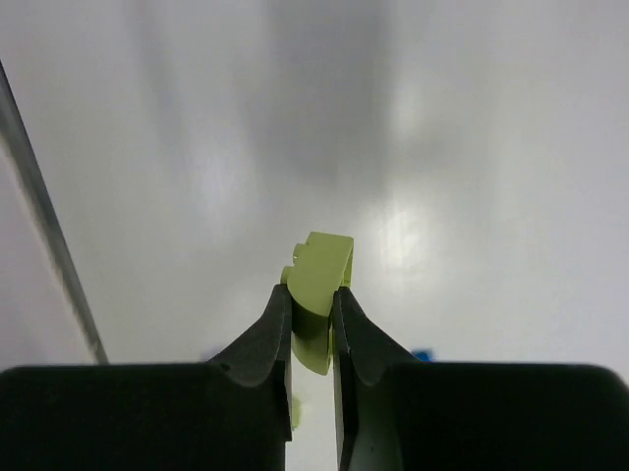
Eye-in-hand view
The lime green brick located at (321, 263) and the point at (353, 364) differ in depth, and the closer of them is the point at (353, 364).
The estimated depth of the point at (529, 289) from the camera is 259 millimetres.
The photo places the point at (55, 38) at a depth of 233 millimetres.
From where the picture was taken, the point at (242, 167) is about 249 millimetres away.
